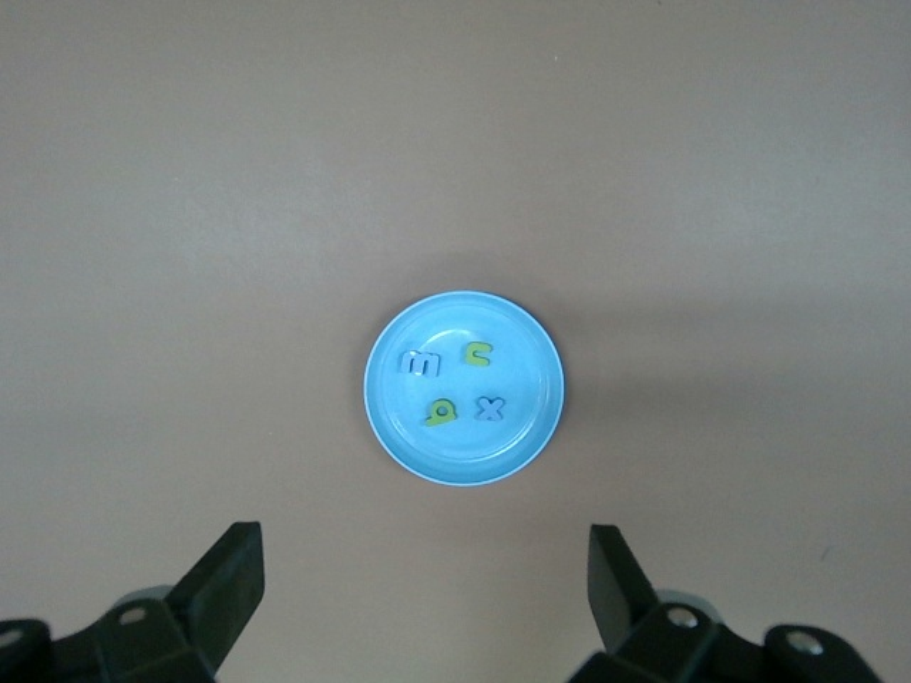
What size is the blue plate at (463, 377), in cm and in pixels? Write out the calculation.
Actual size ≈ 19.9 cm
Edge pixels: (365, 389), (562, 389)
Apparent size = 562 − 365 = 197 px
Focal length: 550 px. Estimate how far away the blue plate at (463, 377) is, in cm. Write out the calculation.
Distance from the camera = focal length × actual size / apparent size = 550 × 19.9 / 197 = 55.6 cm
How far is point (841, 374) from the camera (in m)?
0.58
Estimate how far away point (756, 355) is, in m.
0.57
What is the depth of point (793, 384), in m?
0.58
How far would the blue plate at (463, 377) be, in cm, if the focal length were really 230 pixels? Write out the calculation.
Distance from the camera = focal length × actual size / apparent size = 230 × 19.9 / 197 = 23.2 cm
